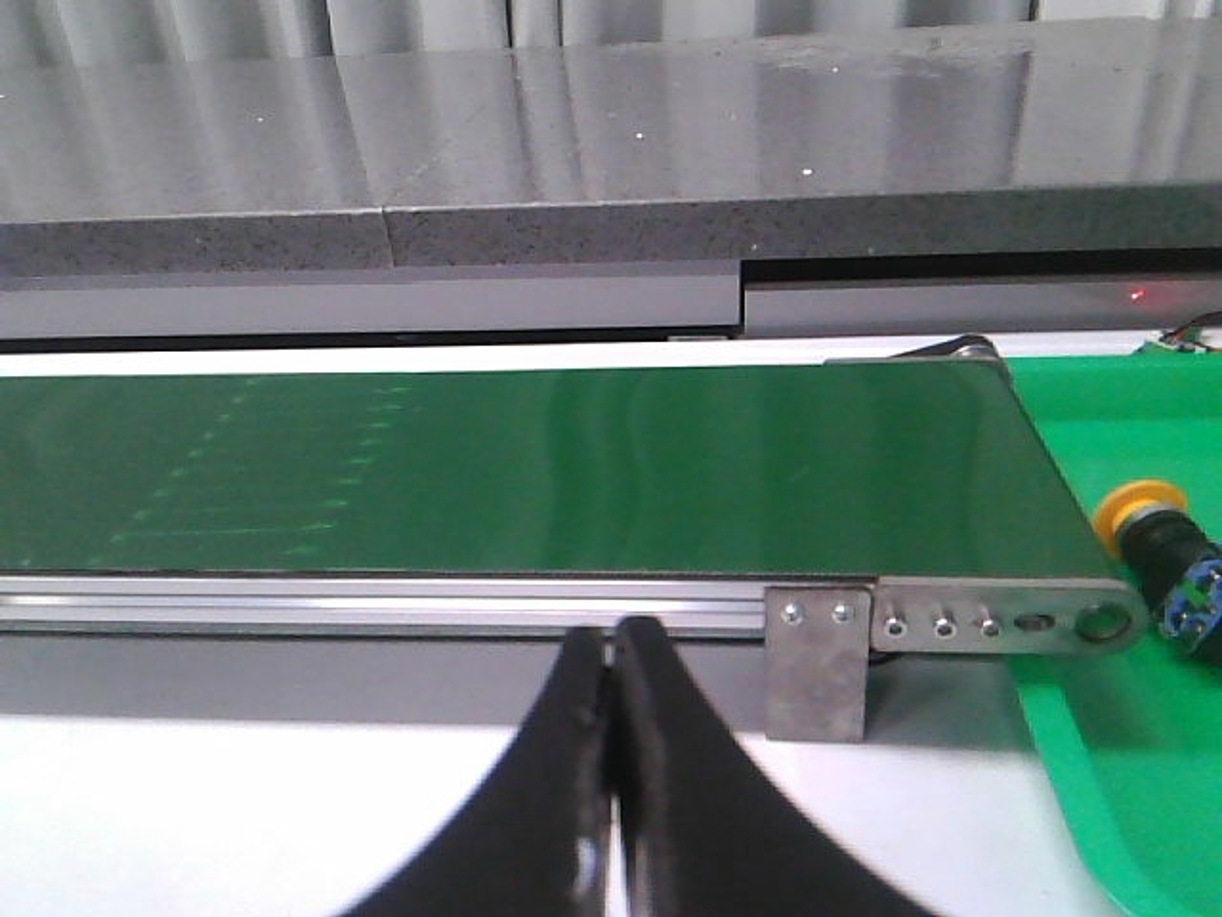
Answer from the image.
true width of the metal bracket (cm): 3.3
